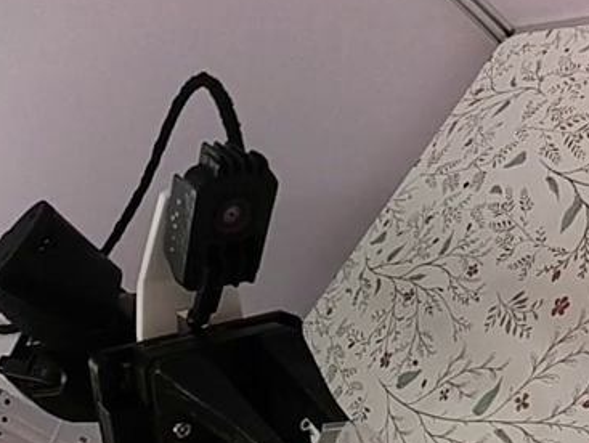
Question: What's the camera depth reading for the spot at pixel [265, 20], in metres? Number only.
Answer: 0.725

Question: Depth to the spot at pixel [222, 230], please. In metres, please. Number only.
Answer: 0.206

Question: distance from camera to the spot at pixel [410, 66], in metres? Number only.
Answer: 0.779

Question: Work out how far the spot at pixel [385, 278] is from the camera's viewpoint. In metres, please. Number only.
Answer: 0.636

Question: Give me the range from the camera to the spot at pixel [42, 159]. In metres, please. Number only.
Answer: 0.693

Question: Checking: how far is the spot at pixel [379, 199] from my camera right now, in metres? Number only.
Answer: 0.798

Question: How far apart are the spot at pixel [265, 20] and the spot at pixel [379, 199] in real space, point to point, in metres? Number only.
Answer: 0.306

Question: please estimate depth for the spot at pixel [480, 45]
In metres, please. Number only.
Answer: 0.797

